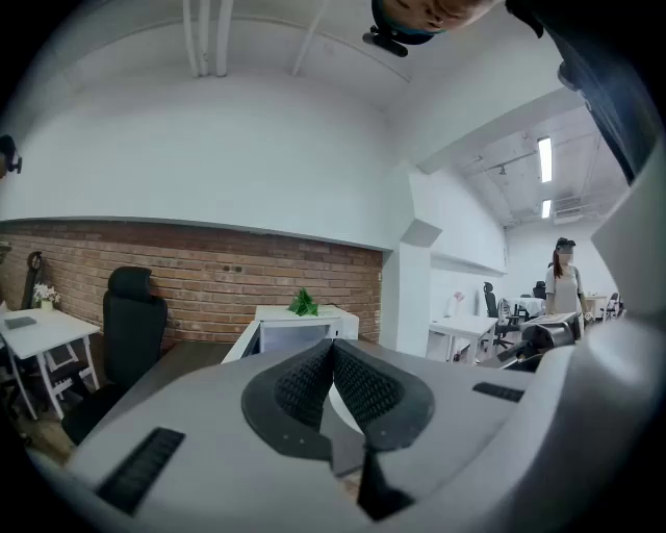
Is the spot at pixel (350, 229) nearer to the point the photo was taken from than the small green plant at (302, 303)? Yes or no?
no
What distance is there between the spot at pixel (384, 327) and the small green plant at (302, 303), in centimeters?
around 80.6 centimeters
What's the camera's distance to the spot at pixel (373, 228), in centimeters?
around 109.9 centimeters
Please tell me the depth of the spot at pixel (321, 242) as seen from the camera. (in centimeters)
around 106.1 centimeters
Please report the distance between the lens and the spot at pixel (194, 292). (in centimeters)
around 70.1 centimeters
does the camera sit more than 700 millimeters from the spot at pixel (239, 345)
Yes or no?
no
